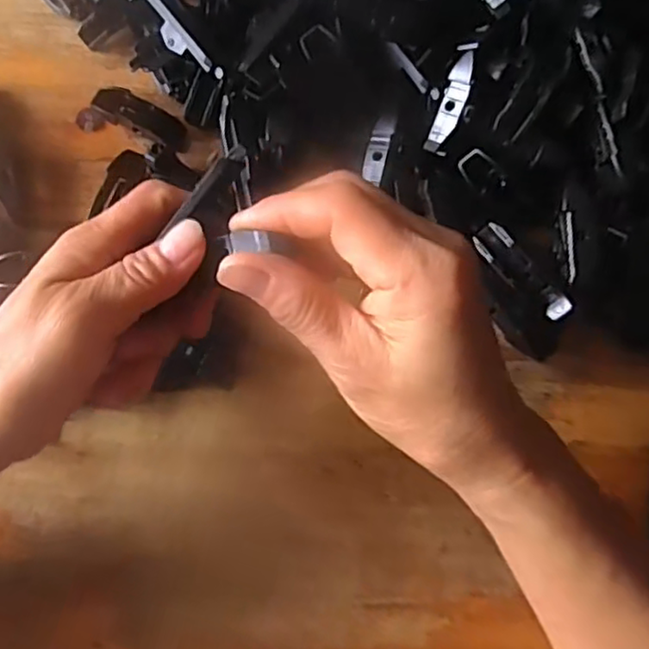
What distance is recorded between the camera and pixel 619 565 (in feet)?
0.830

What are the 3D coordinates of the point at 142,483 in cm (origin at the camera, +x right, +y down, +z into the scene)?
(-8.3, 6.9, 30.1)

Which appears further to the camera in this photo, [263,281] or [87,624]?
[87,624]

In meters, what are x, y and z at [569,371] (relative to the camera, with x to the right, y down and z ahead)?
(0.113, 0.017, 0.352)

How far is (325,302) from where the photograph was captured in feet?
0.736

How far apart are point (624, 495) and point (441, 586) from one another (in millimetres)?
91

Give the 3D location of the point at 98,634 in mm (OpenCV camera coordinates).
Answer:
(-95, 124, 284)

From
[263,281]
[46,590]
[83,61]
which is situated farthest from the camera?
[83,61]

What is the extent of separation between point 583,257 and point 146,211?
0.206 meters

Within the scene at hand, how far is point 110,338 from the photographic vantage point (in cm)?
22.0

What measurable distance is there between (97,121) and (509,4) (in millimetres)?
219

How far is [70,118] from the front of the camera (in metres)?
0.324

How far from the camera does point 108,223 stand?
0.752 ft

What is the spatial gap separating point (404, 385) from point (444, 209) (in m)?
0.144

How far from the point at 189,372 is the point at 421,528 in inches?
4.89

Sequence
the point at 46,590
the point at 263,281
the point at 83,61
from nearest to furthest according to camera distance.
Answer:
the point at 263,281, the point at 46,590, the point at 83,61

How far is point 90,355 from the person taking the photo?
216 millimetres

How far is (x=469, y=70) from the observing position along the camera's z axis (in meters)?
0.320

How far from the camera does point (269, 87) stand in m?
0.318

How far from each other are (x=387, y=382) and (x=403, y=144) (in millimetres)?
159

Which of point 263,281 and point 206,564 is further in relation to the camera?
point 206,564

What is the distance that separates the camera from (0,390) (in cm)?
20.3

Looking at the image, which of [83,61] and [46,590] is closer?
[46,590]
